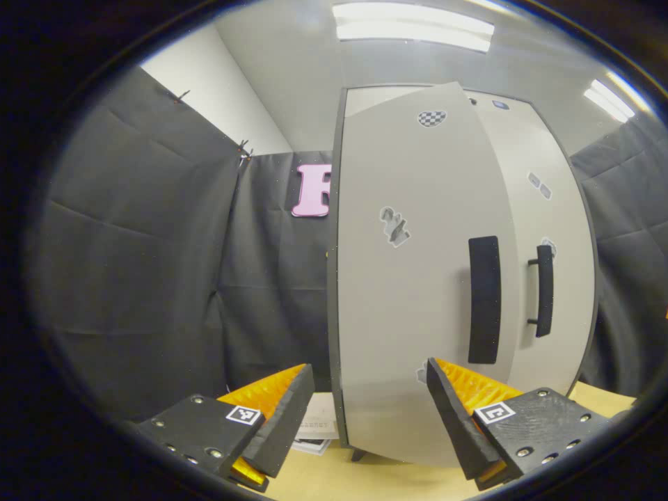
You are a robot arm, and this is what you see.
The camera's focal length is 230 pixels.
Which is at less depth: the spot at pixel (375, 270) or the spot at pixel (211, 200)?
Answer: The spot at pixel (375, 270).
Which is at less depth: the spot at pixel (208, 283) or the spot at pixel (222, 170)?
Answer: The spot at pixel (208, 283).
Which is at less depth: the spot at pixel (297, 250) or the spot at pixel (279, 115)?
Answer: The spot at pixel (297, 250).
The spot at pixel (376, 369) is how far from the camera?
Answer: Approximately 27.8 cm.
